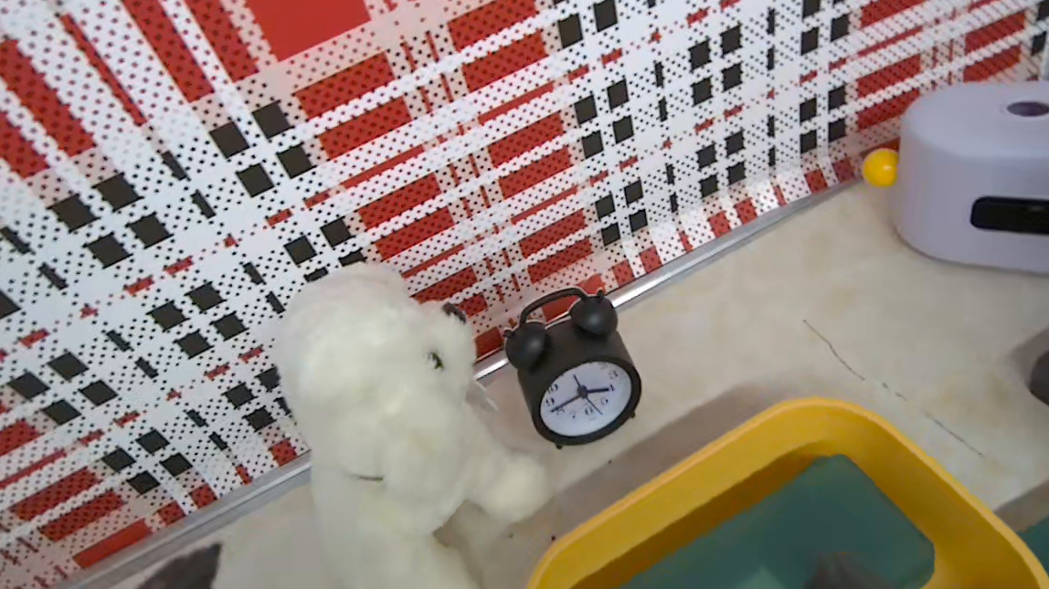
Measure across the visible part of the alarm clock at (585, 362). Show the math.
Physical size ≈ 8.1 cm
Edge pixels: (520, 386), (625, 348)
Size in pixels = √((625 - 520)² + (386 - 348)²) = 112 px
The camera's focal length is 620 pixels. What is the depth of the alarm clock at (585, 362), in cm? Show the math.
Distance = focal length × physical size / size in pixels = 620 × 8.1 / 112 = 44.8 cm
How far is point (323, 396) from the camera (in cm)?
31.7
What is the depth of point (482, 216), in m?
0.540
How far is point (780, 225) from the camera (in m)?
0.594
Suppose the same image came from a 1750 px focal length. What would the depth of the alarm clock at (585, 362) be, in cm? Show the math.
Distance = focal length × physical size / size in pixels = 1750 × 8.1 / 112 = 126.6 cm
